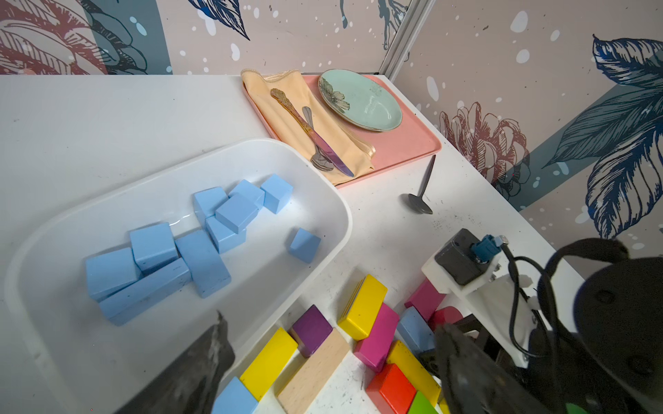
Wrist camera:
If you stood beside the camera facing the same way as the lens, which side is the blue cube at (136, 298) on, left or right?
Answer:
left
Gripper's trailing side when heading for the blue cube at (136, 298), camera view: right or left?
Answer:
right
If the camera were rotated 180 degrees about its viewing axis, would the pink block at (371, 350) appear to the left of the gripper?
Answer:
yes
